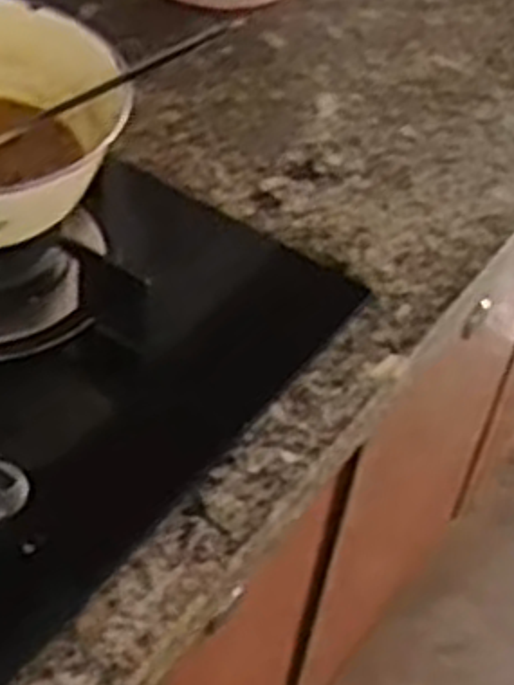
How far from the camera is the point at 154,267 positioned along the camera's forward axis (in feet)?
4.630

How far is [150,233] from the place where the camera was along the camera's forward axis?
1.390 m

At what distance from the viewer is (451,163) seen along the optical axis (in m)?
1.025

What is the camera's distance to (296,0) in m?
1.206

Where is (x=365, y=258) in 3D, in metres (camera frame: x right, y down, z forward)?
(0.078, -0.062, 0.928)

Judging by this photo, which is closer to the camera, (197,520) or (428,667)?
(197,520)

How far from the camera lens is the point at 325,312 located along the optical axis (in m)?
1.350

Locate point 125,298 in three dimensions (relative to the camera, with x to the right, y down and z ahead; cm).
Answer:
(-8.4, -2.8, 79.7)

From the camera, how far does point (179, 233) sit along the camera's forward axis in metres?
1.377

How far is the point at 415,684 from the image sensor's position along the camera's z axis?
157.9 centimetres

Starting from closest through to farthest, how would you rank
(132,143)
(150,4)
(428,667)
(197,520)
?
(197,520), (132,143), (150,4), (428,667)

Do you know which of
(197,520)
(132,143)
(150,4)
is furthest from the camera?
(150,4)

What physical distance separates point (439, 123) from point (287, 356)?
40.1cm

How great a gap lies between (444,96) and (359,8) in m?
0.154

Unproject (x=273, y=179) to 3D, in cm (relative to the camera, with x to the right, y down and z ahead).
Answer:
(1.2, -12.7, 97.8)

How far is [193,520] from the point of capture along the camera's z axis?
742 millimetres

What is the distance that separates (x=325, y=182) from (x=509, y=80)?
0.779ft

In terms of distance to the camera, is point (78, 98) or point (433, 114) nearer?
point (78, 98)

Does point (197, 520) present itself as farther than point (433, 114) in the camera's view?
No

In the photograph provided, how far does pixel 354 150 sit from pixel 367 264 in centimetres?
13.3

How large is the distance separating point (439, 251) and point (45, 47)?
32.3 cm

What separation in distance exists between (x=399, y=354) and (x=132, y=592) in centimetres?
26.7

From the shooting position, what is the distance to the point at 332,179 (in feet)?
3.239
